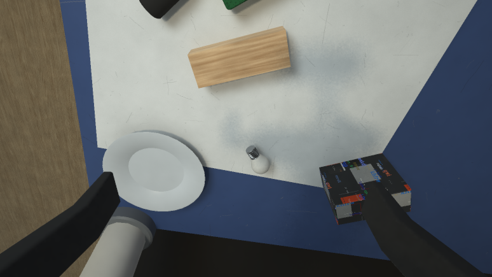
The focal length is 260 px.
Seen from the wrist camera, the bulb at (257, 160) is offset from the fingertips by 2.1 cm right.
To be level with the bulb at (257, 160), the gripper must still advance 19.5 cm.
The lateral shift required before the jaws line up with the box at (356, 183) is 14.3 cm right.
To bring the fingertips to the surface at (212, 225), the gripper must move 4.7 cm left, 27.2 cm down and 22.2 cm forward.
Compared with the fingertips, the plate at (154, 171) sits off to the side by 12.5 cm left.
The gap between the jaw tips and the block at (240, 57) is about 18.8 cm.
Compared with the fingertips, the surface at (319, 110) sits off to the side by 9.5 cm right.
